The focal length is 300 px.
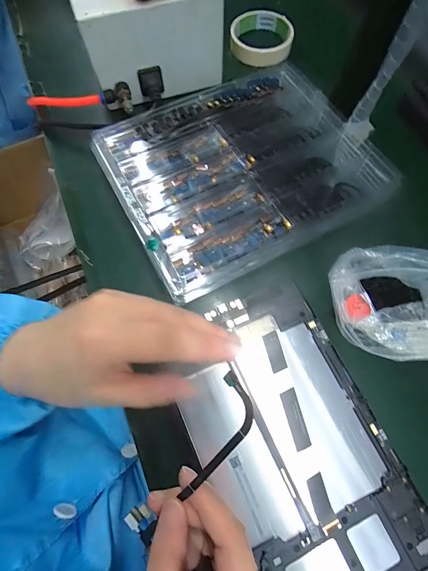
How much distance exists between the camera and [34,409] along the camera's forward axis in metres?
0.214

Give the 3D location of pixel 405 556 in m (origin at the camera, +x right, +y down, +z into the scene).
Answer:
(0.138, 0.196, 0.217)

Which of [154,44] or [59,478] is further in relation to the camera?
[154,44]

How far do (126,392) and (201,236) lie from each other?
174 mm

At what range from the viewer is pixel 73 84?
0.446 metres

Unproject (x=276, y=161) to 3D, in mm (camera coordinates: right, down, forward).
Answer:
(68, -135, 329)

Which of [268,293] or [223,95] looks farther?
[223,95]

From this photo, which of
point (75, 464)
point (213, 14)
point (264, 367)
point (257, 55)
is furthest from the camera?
point (257, 55)

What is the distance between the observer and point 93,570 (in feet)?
0.822

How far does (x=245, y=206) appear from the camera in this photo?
12.37 inches

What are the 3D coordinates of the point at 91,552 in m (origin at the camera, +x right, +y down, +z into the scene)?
(-0.106, 0.231, 0.261)

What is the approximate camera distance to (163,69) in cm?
37.8

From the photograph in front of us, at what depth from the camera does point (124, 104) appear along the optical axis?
359mm

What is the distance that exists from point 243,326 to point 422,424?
0.366 m

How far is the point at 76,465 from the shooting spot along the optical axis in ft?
0.977

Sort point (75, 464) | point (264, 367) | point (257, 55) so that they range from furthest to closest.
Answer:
point (257, 55) → point (75, 464) → point (264, 367)

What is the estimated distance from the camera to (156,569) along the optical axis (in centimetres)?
14.7

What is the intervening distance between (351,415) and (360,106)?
0.324 metres

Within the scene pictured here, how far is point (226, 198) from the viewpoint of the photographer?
324 mm

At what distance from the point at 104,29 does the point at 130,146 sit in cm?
11.6

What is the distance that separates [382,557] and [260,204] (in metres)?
0.308

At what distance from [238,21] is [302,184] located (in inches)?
11.84
